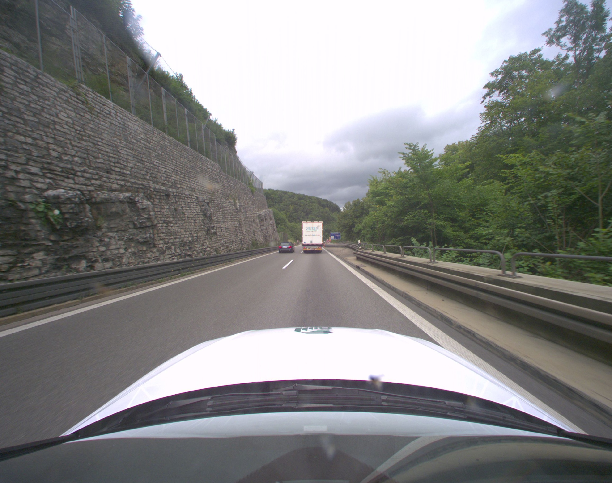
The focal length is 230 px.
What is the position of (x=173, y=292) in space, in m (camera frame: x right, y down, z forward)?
(-4.18, 1.58, 7.00)

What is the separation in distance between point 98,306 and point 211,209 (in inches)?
481

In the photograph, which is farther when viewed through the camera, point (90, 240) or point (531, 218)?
point (531, 218)

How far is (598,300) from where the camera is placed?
2446 millimetres

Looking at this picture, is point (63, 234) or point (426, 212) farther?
point (426, 212)

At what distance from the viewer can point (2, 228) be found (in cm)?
524

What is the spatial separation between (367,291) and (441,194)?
1248 centimetres

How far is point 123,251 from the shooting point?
27.3 ft

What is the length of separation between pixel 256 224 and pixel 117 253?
23633 mm

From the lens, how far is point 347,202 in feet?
188

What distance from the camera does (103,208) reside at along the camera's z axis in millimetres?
7901

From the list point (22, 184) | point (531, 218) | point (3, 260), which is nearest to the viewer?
point (3, 260)

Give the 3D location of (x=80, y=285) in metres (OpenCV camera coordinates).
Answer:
(-6.17, 1.21, 6.14)

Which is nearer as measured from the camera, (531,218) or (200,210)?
(531,218)

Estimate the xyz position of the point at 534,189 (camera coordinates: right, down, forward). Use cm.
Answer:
(844, -188, 864)

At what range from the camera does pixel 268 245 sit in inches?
1292

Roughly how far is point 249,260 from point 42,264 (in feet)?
41.5

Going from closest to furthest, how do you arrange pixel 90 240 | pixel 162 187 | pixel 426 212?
pixel 90 240 < pixel 162 187 < pixel 426 212

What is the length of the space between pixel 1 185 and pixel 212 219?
11.5 m

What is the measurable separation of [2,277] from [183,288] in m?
3.72

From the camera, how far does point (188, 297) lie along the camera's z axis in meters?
6.38

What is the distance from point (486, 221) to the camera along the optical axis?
14.0m

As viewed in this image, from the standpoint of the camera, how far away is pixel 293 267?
13.2 meters
